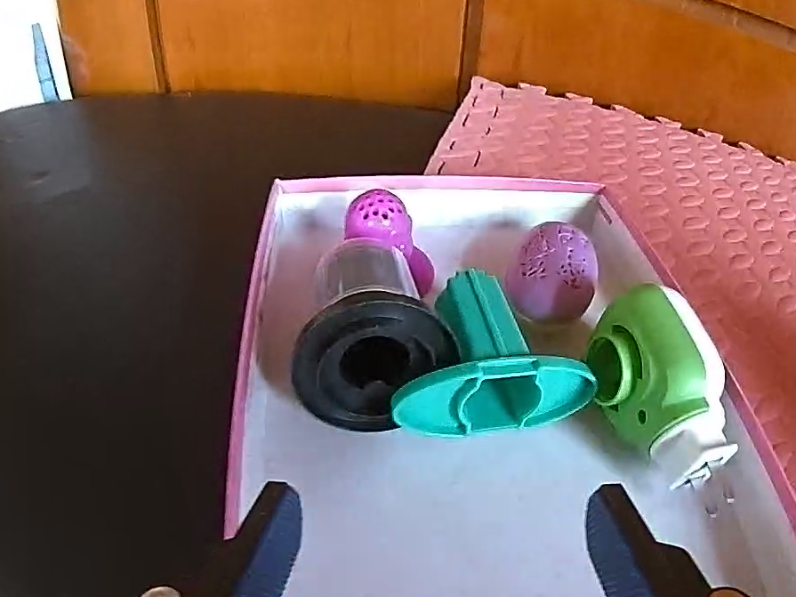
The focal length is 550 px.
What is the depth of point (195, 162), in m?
0.42
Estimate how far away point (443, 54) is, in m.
0.49
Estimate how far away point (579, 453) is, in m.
0.21
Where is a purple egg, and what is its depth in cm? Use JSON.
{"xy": [553, 269], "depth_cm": 24.1}
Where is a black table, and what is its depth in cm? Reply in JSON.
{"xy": [2, 295], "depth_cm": 29.9}
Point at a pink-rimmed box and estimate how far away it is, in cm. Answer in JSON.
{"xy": [246, 402], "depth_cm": 18.3}
